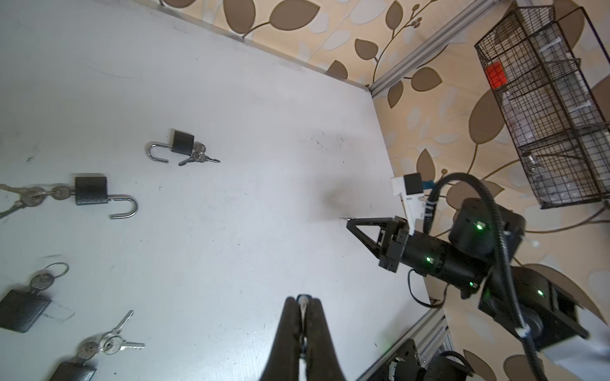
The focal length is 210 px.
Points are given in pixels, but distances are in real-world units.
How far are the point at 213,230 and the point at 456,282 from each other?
37.5cm

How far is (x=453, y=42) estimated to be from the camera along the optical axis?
63.4cm

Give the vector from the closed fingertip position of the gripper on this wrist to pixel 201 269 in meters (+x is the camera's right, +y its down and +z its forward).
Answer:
(-0.154, 0.060, 0.223)

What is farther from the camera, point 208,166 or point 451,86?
point 451,86

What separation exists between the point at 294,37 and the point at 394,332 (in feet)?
2.415

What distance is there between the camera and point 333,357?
63 mm

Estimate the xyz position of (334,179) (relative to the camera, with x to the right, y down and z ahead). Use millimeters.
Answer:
(77, -25, 542)

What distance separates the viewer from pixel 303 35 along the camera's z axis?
1.787 feet

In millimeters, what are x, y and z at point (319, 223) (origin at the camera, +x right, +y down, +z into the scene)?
(32, 71, 474)

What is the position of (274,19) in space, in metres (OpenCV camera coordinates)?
(-0.070, -0.366, 0.487)

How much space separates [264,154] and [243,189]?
0.087 m

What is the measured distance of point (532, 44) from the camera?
473 mm

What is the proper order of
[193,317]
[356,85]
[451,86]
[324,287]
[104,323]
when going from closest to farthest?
[104,323] → [193,317] → [324,287] → [451,86] → [356,85]

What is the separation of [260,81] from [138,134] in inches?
10.65

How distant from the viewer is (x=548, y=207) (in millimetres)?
403

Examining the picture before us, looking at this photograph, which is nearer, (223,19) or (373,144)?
(223,19)

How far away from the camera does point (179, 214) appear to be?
0.319 meters

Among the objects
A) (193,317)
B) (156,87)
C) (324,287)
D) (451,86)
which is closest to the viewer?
(193,317)

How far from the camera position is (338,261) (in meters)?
0.477

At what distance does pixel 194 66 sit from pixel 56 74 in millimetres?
185

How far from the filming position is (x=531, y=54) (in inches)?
18.97

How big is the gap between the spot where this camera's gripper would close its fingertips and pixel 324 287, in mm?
373

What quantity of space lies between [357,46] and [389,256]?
567mm

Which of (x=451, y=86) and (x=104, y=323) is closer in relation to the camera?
(x=104, y=323)

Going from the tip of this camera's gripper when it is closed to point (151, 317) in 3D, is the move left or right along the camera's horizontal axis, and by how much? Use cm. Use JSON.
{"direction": "left", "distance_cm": 19.5}

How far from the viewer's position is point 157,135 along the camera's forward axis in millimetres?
329

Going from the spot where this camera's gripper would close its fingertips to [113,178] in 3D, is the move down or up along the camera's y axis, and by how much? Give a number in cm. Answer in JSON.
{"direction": "up", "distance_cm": 6.5}
